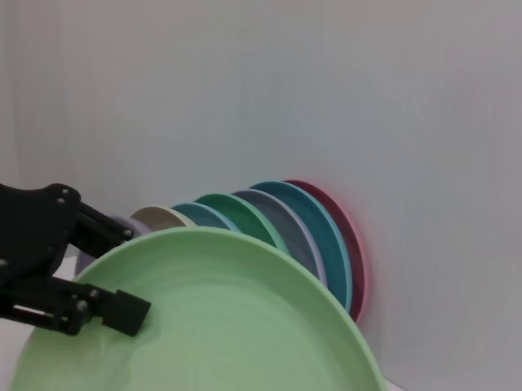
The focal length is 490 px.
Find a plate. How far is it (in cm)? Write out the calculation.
Location: (305, 205)
Edges: (276, 182), (351, 282)
Apparent size = sqrt((351 - 276)^2 + (282 - 182)^2) = 125 px
True size ≈ 12.0 cm
Distance from the camera = focal length * true size / apparent size = 490 * 12.0 / 125 = 47.0 cm
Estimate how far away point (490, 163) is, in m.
0.374
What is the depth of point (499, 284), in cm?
39.5
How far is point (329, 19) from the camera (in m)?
0.426
